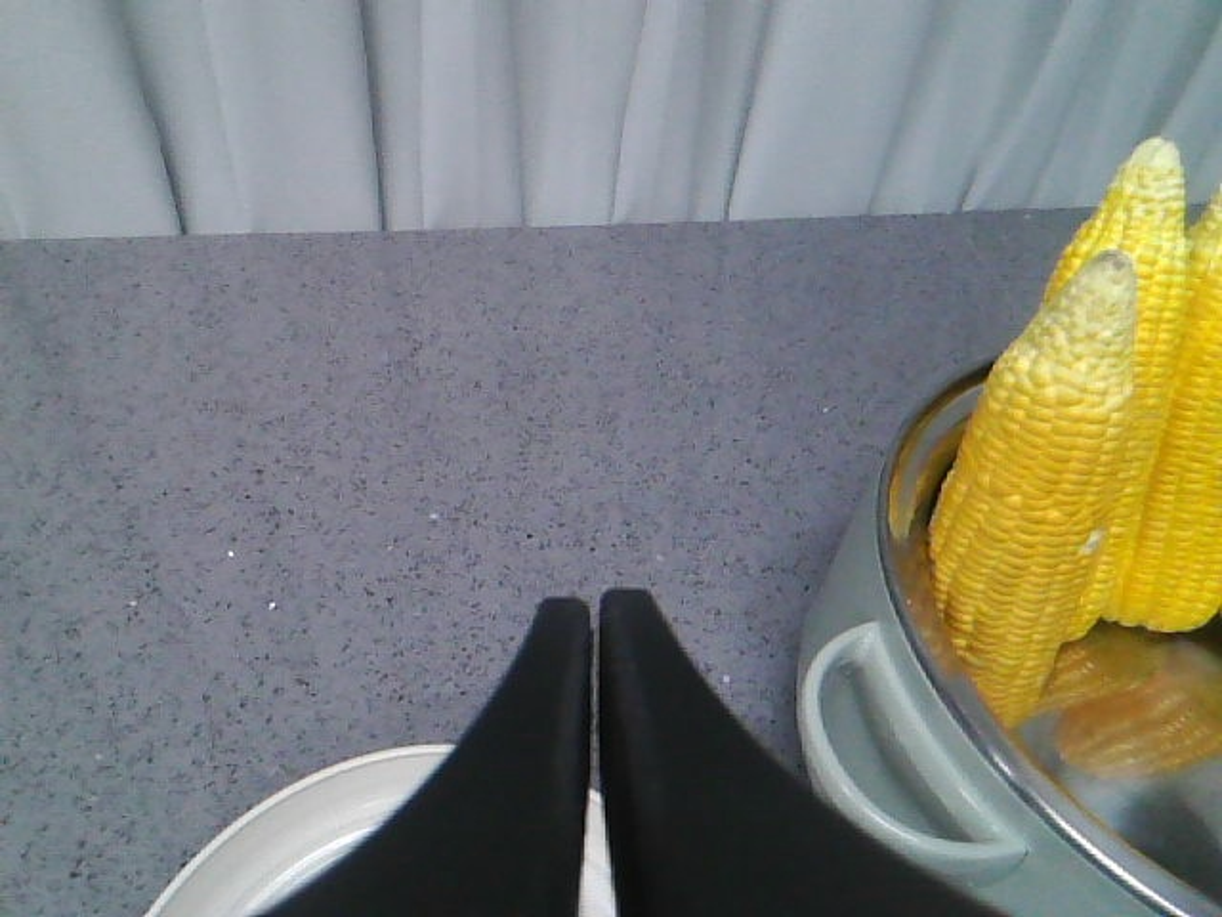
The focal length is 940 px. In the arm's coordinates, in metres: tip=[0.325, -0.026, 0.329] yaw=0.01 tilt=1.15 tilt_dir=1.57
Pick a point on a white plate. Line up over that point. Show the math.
White plate: pixel (316, 820)
Going straight down, the gripper lands: below the picture
Gap right in the picture ~ -0.084 m
Gap up in the picture ~ 0.072 m
Picture right, in the arm's axes = (cos(yaw), sin(yaw)) = (cos(0.01), sin(0.01)) = (1.000, 0.010)
Picture up, in the arm's axes = (-sin(yaw), cos(yaw)) = (-0.010, 1.000)
Move = gap right * picture right + gap up * picture up = -0.084 * (1.000, 0.010) + 0.072 * (-0.010, 1.000) = (-0.085, 0.071) m
Goal = tip + move = (0.325, -0.026) + (-0.085, 0.071) = (0.240, 0.045) m
Distance to move = sqrt((-0.085)**2 + 0.071**2) = 0.111 m
Lined up to begin with (within 0.02 m)? 0.111 >= 0.02, so no
